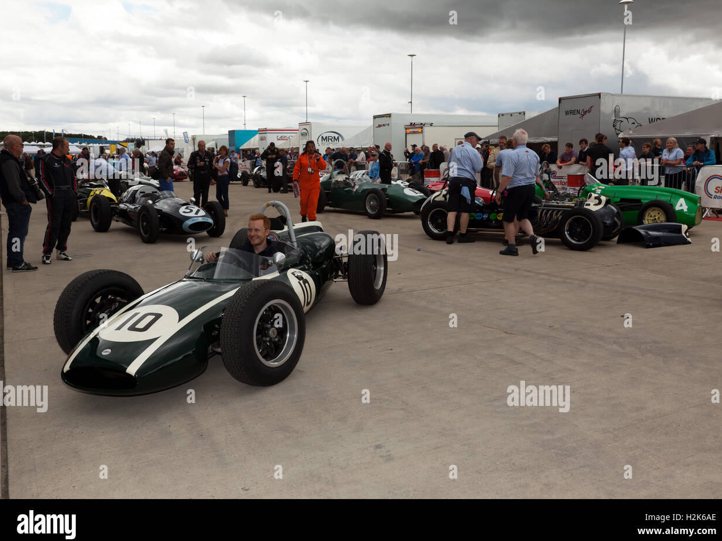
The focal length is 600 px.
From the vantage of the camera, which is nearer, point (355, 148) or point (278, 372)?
point (278, 372)

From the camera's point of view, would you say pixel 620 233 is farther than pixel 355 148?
No

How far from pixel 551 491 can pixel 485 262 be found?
19.9 feet

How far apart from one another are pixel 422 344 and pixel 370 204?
987cm

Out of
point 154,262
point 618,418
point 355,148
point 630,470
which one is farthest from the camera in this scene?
point 355,148

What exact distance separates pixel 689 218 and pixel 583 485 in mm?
8993

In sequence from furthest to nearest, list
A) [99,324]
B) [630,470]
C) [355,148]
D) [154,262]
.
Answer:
1. [355,148]
2. [154,262]
3. [99,324]
4. [630,470]

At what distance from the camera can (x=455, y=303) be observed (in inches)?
252

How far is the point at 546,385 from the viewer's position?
408 cm

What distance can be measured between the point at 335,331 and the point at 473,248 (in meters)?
4.99

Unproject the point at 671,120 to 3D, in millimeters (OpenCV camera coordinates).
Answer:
(8774, -4246, 16934)

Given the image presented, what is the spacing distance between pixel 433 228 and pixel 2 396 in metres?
8.05

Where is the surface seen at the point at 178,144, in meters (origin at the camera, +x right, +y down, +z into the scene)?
(-21.64, -14.89, 71.44)

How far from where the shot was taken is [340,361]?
4.67 meters

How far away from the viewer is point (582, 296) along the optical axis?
656 centimetres

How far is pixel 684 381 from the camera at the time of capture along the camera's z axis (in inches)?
161

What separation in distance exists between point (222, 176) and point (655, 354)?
11818 mm

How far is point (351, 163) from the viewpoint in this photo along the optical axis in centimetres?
2940

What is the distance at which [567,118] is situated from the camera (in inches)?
744

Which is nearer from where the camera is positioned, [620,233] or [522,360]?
[522,360]

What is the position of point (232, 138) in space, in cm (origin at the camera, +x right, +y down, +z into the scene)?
(-1067, -1096, 5001)

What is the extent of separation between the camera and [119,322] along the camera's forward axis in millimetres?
4004
